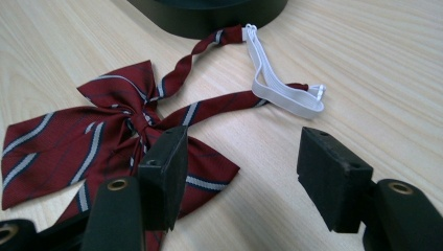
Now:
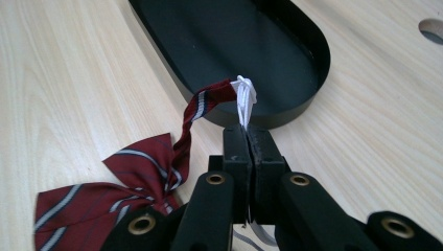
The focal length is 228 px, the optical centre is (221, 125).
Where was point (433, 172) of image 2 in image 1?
[422, 34]
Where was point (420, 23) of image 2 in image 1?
out of view
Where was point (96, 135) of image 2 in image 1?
[71, 70]
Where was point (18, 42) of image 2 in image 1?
out of view
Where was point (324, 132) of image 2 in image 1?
[304, 25]
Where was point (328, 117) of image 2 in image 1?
[306, 13]
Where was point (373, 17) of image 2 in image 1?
out of view
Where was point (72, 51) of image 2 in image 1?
[38, 12]
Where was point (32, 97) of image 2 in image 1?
[0, 53]
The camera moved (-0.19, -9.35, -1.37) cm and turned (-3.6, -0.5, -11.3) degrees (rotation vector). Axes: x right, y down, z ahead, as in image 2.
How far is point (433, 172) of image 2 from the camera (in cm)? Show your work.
Match in image 1: (422, 34)
Lens distortion: small
Without the rotation = (422, 34) rotated by (3.6, 0.5, 11.3) degrees = (446, 59)
Parallax in y = 59 - 172 = -113 px
Pixels from centre = 59 - 125 = -66 px
Depth = (focal length * move down - pixels from centre * move ahead) / parallax = (228 * (-9.35) - (-66) * (-1.37)) / (-113) = (-2131.8 - 90.42) / (-113) = -2222.22 / (-113) = 19.7 cm
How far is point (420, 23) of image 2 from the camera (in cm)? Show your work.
Match in image 1: out of view, so can't triangulate
Estimated depth: about 29.2 cm
